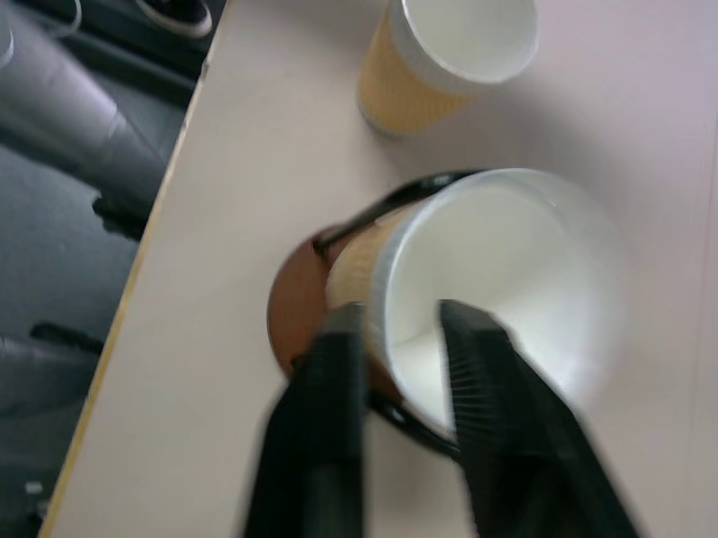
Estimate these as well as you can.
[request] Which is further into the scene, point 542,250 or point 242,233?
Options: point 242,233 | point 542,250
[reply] point 242,233
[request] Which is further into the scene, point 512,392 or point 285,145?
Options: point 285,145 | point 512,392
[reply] point 285,145
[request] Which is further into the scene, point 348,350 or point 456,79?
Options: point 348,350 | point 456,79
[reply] point 456,79
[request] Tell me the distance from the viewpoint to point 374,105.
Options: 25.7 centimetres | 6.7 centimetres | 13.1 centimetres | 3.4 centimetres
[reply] 25.7 centimetres
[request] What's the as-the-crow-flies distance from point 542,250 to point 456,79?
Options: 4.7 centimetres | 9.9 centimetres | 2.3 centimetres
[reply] 9.9 centimetres
